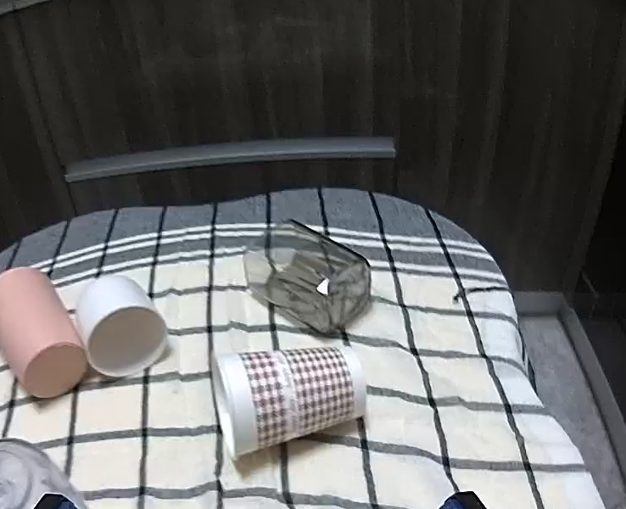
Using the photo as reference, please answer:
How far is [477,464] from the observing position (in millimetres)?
324

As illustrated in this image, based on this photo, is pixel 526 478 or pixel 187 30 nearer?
pixel 526 478

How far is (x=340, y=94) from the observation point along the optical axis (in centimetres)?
82.6

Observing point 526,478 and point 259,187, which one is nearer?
point 526,478

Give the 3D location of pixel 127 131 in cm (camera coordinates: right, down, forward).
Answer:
(-30.9, -22.2, 84.4)

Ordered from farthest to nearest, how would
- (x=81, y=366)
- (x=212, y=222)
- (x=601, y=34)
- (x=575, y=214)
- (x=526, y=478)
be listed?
(x=575, y=214)
(x=601, y=34)
(x=212, y=222)
(x=81, y=366)
(x=526, y=478)

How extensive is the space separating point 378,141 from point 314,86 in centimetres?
14.3

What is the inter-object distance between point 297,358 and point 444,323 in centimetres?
16.2

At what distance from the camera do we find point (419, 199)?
3.089 ft

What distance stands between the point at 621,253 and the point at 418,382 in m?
0.658

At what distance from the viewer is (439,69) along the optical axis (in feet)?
2.610

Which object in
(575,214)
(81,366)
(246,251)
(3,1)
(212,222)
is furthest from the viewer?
(575,214)

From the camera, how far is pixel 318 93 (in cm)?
82.4

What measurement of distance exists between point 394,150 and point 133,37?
46.5 cm

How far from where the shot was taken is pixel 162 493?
0.311 m

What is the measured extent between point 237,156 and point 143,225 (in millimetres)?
324

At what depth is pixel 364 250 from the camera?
527 millimetres

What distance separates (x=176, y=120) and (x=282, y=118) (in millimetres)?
176

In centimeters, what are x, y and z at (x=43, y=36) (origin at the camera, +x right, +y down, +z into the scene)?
(-42.1, -38.2, 72.5)

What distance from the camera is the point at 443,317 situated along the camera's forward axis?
1.458 feet

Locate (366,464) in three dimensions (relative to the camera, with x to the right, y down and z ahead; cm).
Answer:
(3.8, 13.9, 32.9)

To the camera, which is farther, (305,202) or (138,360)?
(305,202)

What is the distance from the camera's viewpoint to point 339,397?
326 millimetres
